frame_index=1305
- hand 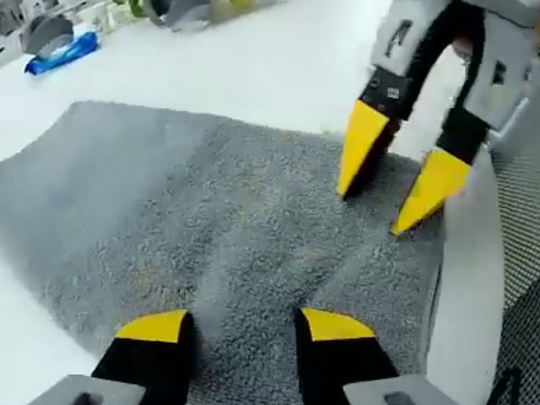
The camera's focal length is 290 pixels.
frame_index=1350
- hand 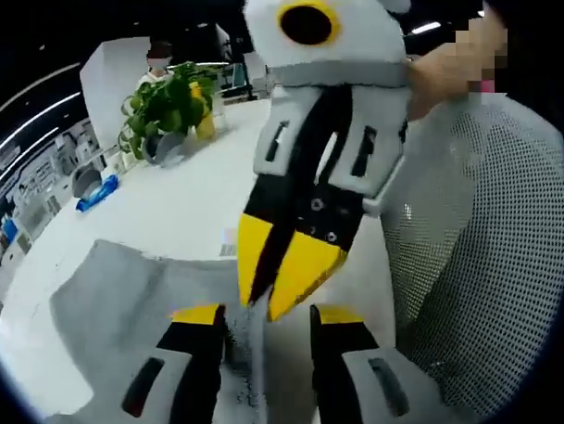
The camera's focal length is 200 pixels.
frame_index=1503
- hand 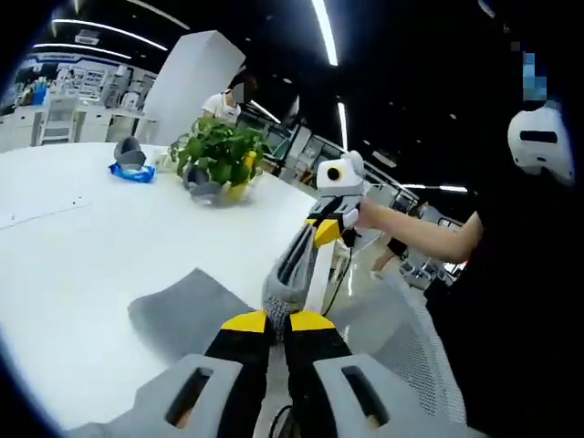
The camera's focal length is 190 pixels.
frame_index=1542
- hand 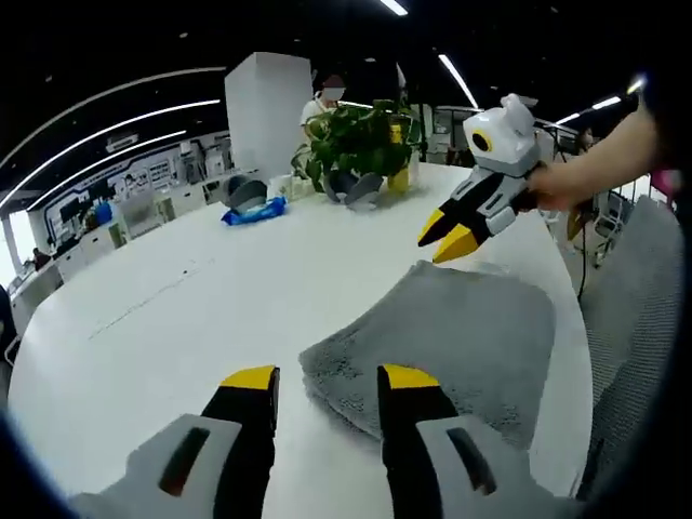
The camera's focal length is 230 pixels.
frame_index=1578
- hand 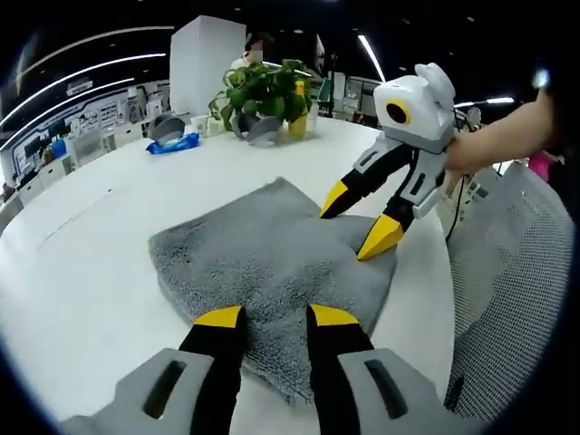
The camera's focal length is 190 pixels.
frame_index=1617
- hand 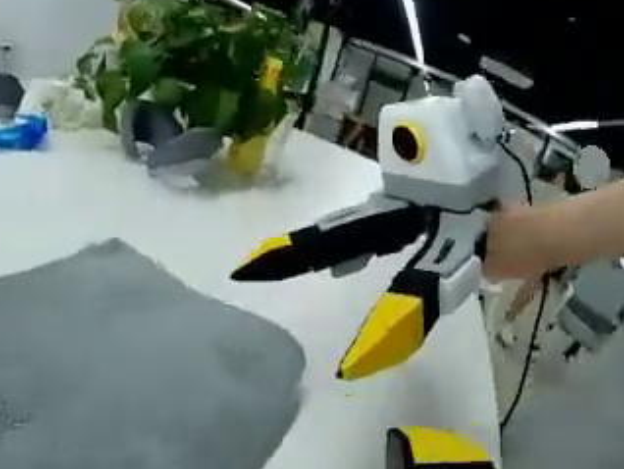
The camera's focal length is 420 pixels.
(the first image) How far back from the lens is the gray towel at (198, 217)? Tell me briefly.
It's 157mm away.
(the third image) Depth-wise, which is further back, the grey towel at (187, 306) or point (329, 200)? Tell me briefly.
Point (329, 200) is the farther one.
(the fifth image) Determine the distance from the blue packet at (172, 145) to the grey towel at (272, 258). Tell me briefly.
About 512mm apart.
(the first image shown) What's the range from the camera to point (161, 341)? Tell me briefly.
It's about 86mm away.
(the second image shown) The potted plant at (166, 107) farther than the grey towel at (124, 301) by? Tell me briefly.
It's 287mm farther away.
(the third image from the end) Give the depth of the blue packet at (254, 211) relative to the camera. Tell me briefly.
Roughly 549mm from the viewpoint.
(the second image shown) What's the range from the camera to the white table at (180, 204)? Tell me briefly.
Approximately 298mm.
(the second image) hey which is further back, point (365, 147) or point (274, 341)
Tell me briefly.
Point (274, 341) is deeper.
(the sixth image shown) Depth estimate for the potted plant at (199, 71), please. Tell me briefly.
Close to 579mm.
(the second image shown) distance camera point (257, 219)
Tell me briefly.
96mm from the camera.
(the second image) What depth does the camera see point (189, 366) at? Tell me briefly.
Estimated at 45mm.
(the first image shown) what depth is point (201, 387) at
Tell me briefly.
It's roughly 99mm from the lens.
